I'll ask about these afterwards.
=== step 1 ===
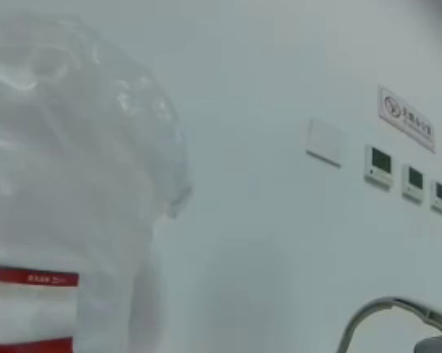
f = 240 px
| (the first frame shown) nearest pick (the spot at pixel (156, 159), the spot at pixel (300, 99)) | the spot at pixel (156, 159) |
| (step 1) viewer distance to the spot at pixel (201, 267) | 36.5 cm |
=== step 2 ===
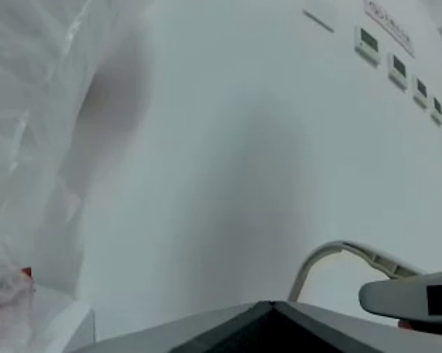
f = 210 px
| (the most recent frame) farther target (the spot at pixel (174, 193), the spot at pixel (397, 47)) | the spot at pixel (397, 47) |
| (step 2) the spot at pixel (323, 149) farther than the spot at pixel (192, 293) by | 8.5 cm |
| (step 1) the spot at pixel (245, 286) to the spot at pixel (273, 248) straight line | 7.9 cm |
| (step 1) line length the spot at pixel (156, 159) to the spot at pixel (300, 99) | 41.4 cm |
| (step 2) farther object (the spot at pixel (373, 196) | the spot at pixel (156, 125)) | the spot at pixel (373, 196) |
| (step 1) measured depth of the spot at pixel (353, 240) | 43.3 cm |
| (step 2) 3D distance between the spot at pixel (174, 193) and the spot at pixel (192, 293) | 13.8 cm |
